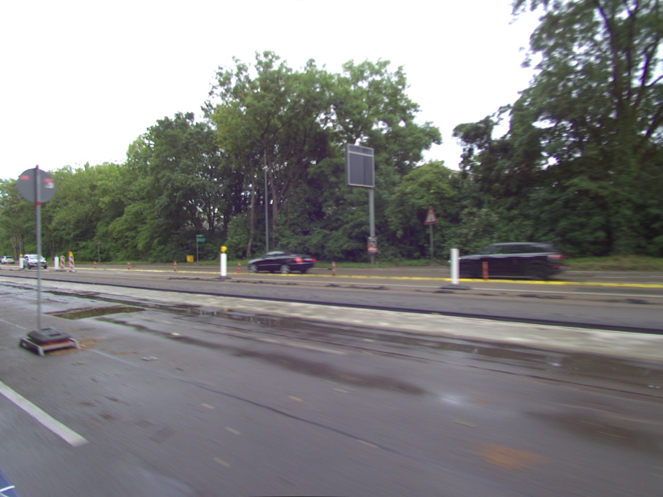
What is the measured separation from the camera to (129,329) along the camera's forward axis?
54.6 meters

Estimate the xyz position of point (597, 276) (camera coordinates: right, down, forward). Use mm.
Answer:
(10150, 1052, 16670)

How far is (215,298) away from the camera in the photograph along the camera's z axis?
508 inches

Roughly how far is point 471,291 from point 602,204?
15800 mm

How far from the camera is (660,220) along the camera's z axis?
19284 millimetres

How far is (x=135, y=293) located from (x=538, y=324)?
13486mm

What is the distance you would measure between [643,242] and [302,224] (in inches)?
843

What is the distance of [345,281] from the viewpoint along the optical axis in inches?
656

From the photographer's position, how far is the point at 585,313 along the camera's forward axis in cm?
818

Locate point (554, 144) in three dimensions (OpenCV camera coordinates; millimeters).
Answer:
(10536, -4816, 20469)

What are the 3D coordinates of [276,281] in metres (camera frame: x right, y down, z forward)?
(-2.37, 1.39, 17.55)

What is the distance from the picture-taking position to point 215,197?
39.1 metres

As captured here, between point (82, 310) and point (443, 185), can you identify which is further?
point (443, 185)

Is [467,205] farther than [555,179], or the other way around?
[467,205]

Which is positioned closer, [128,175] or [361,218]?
[361,218]

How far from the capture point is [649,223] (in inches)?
791

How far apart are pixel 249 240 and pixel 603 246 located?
2532 cm

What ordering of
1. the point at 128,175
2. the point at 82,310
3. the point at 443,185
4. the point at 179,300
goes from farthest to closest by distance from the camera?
the point at 128,175 > the point at 443,185 > the point at 179,300 > the point at 82,310

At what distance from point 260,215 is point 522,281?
2796cm

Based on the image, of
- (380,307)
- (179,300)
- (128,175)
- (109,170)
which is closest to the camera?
(380,307)

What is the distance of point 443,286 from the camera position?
13.4m

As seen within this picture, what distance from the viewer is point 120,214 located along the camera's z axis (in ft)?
193

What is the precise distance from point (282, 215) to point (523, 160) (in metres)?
21.2
